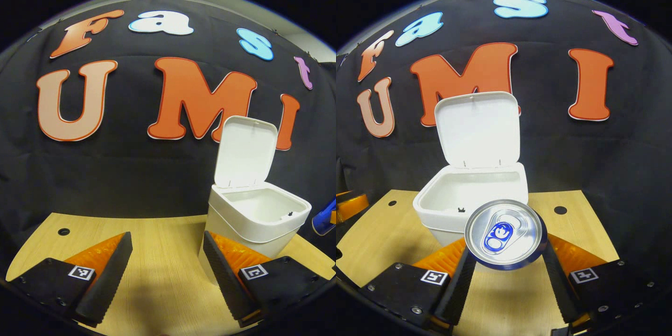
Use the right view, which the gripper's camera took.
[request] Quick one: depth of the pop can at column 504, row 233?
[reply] 10.6 centimeters
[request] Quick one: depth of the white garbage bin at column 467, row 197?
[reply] 40.7 centimeters
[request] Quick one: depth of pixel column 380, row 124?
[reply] 45.6 centimeters
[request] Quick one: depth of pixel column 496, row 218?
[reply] 11.5 centimeters
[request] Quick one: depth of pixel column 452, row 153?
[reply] 35.2 centimeters
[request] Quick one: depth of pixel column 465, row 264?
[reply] 8.9 centimeters
